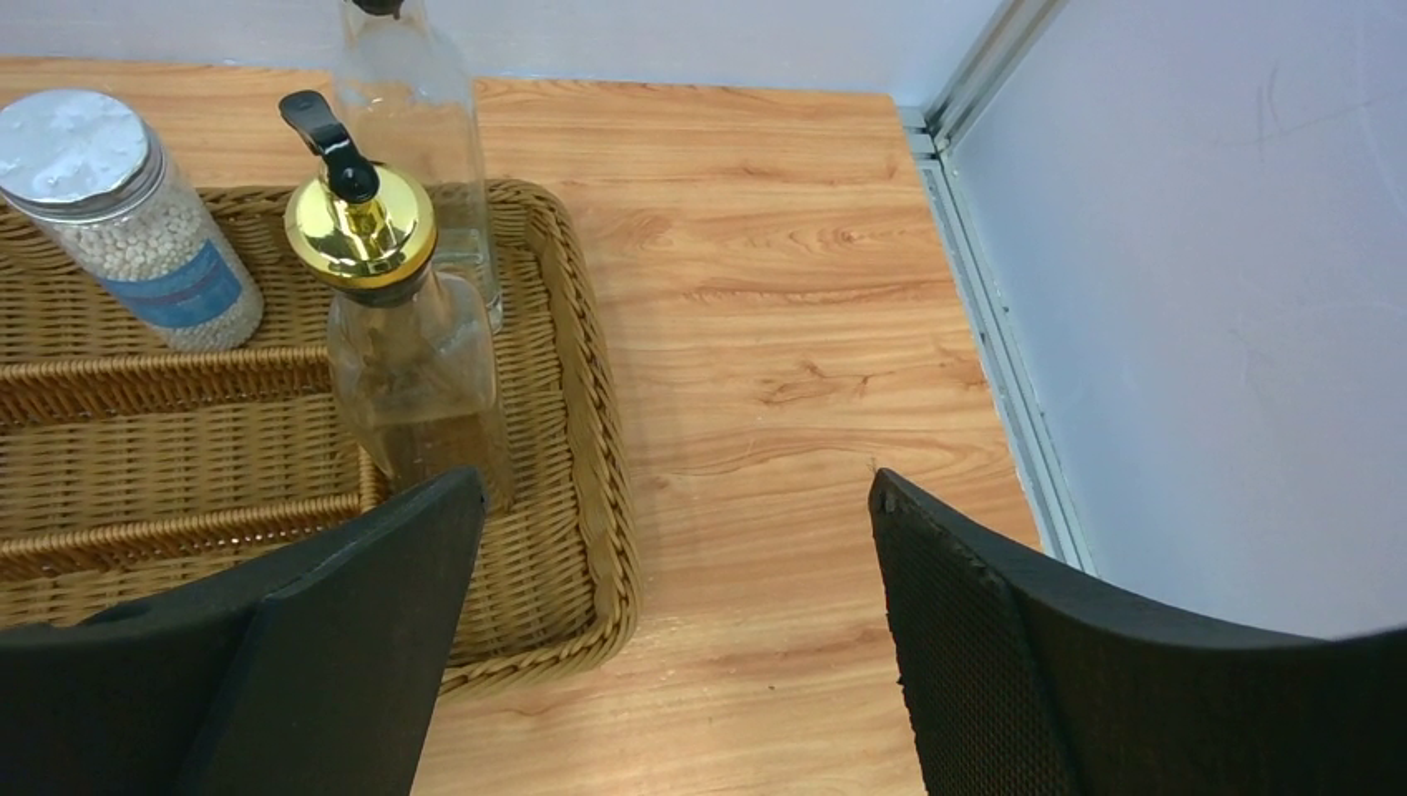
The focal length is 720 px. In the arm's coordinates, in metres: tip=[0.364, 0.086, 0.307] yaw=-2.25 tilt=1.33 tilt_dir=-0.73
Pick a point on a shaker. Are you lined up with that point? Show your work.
Shaker: pixel (125, 216)
Spot straight below the gripper: (595, 633)
Error right in the image ~ -0.213 m
Error up in the image ~ 0.148 m
Image right, in the arm's axes = (cos(yaw), sin(yaw)) = (cos(-2.25), sin(-2.25)) = (-0.628, -0.778)
Image up, in the arm's axes = (-sin(yaw), cos(yaw)) = (0.778, -0.628)
Move = error right * image right + error up * image up = -0.213 * (-0.628, -0.778) + 0.148 * (0.778, -0.628) = (0.249, 0.073) m
Goal = tip + move = (0.364, 0.086) + (0.249, 0.073) = (0.613, 0.159) m
Length of the move = sqrt(0.249**2 + 0.073**2) = 0.259 m
Lined up (within 0.02 m)? 0.259 >= 0.02, so no
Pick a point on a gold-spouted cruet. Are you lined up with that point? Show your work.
Gold-spouted cruet: pixel (399, 332)
Spot straight below the gripper: (595, 633)
Error right in the image ~ -0.073 m
Error up in the image ~ 0.059 m
Image right, in the arm's axes = (cos(yaw), sin(yaw)) = (cos(-2.25), sin(-2.25)) = (-0.628, -0.778)
Image up, in the arm's axes = (-sin(yaw), cos(yaw)) = (0.778, -0.628)
Move = error right * image right + error up * image up = -0.073 * (-0.628, -0.778) + 0.059 * (0.778, -0.628) = (0.092, 0.020) m
Goal = tip + move = (0.364, 0.086) + (0.092, 0.020) = (0.456, 0.106) m
Length of the move = sqrt(0.092**2 + 0.020**2) = 0.094 m
Lined up (within 0.02 m)? 0.094 >= 0.02, so no
